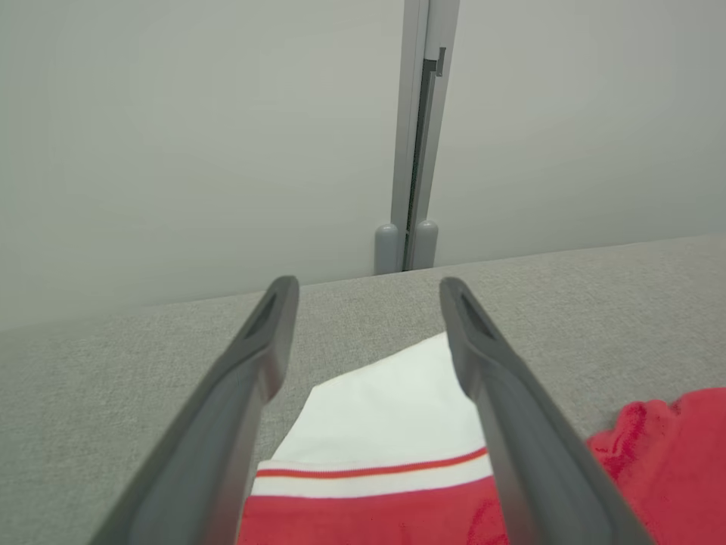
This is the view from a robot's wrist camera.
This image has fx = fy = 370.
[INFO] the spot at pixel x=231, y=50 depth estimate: 16.7in
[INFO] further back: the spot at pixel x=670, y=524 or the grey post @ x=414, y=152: the grey post @ x=414, y=152
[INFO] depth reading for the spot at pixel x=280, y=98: 18.4in
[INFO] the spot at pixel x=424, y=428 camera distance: 8.2in
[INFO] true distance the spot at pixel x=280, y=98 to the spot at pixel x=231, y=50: 2.9in
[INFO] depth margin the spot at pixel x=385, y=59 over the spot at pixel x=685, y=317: 7.0in
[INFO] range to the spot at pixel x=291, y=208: 22.5in
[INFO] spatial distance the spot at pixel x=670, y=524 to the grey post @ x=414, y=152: 19.5in
